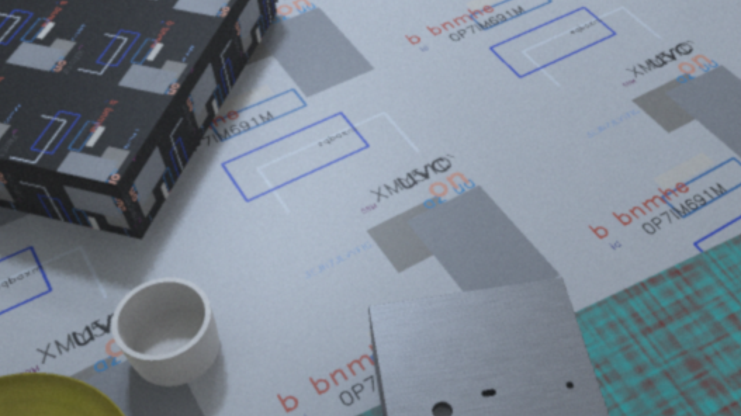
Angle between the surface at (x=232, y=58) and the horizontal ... 90°
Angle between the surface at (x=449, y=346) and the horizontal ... 0°
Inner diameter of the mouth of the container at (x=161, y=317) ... 4.8 centimetres
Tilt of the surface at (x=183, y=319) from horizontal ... 0°
